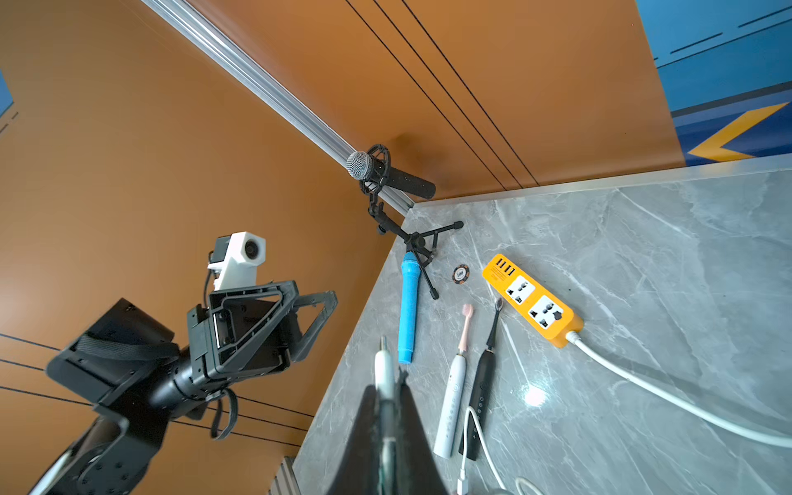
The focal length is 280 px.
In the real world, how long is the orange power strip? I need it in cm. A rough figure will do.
15

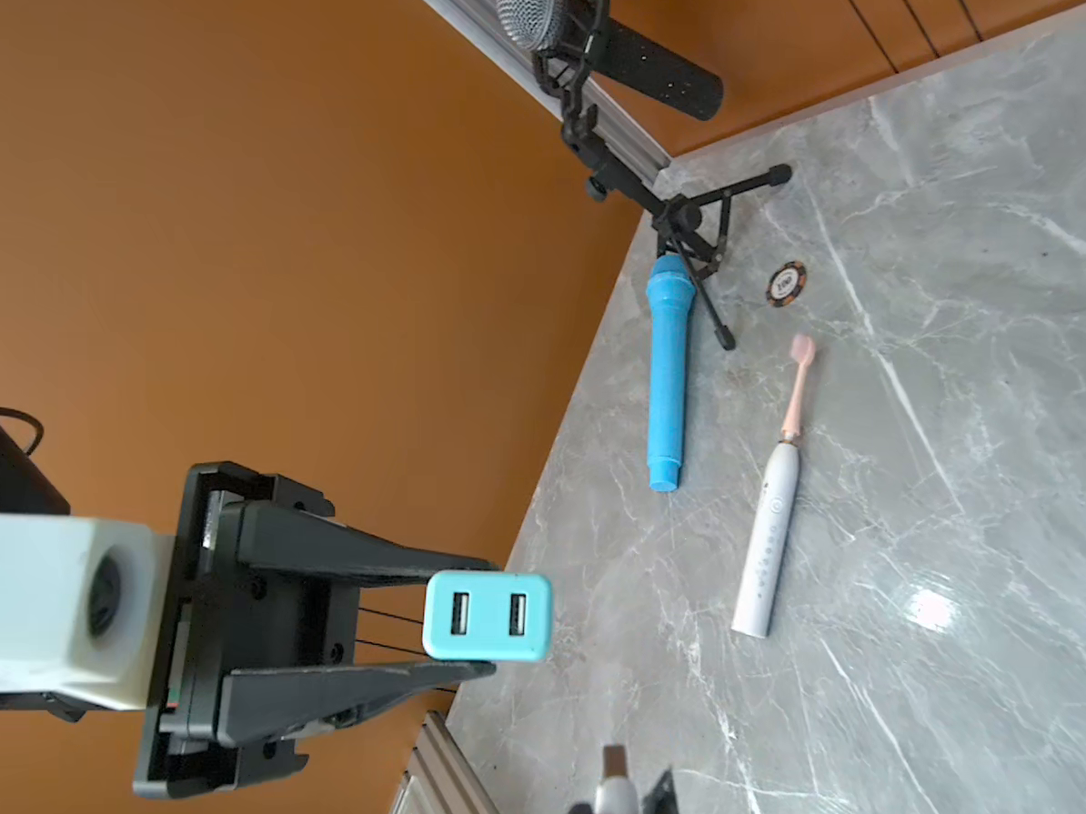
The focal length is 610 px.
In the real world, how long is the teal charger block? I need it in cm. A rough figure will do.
4

